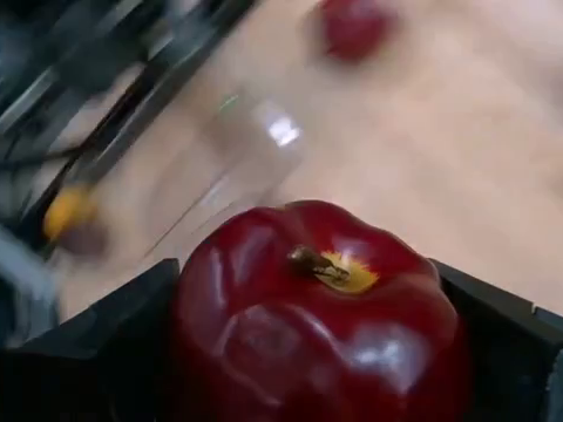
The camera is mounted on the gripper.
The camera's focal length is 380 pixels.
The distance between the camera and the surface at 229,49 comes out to 50.1 cm.
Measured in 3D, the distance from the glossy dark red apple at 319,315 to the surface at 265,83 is 42.1 cm.
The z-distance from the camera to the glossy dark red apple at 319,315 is 6.7 cm.
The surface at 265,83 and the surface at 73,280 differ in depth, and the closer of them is the surface at 265,83.
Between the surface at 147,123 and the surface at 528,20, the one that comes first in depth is the surface at 528,20.
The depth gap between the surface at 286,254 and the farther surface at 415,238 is 23.9 cm.
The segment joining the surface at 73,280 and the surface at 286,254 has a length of 59.6 cm.
